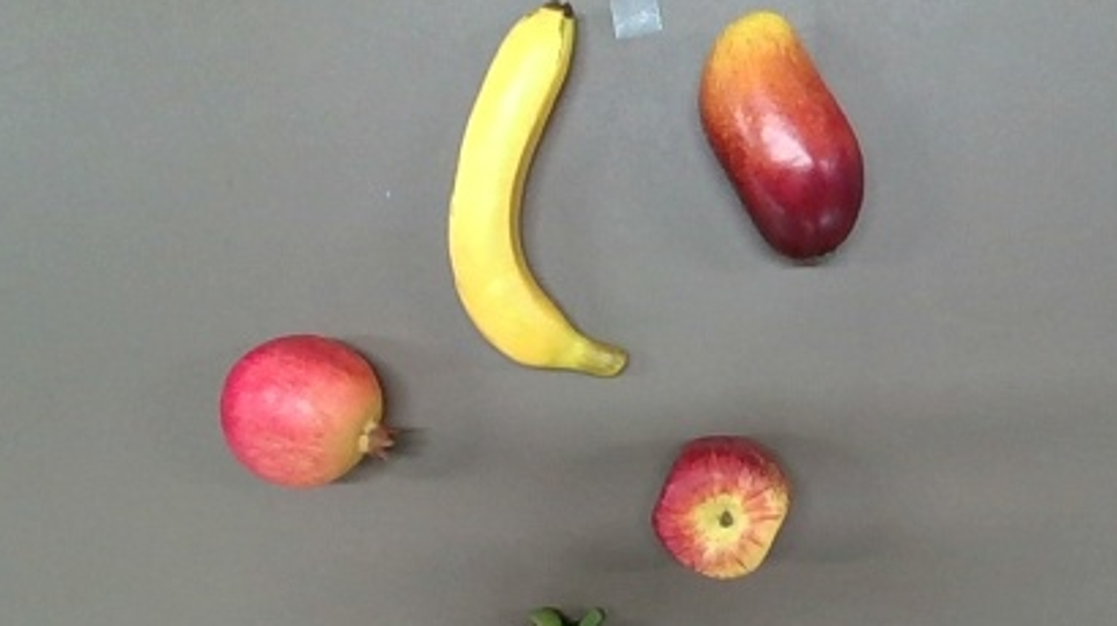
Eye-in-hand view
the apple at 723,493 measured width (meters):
0.060
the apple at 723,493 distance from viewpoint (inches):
20.2
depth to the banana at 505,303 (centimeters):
53.4
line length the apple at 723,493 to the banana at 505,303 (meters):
0.145
